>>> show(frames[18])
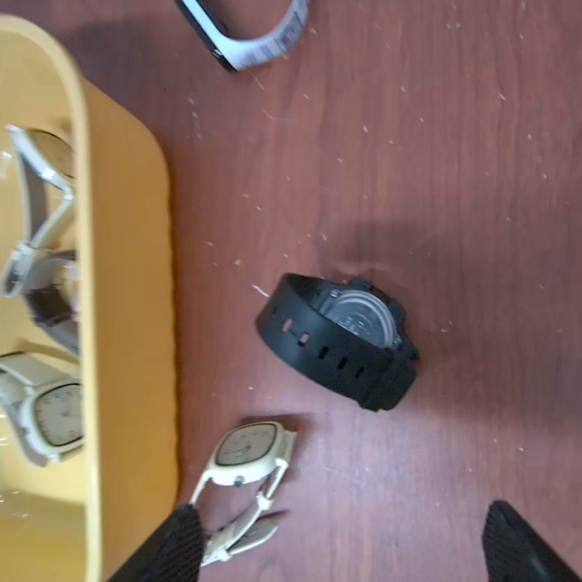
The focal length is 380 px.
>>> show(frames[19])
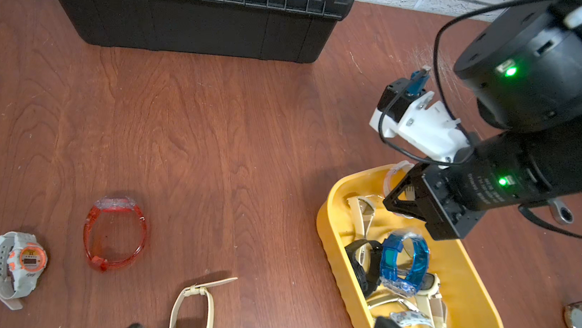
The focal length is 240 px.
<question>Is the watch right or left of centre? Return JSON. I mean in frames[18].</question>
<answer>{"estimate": "left"}</answer>
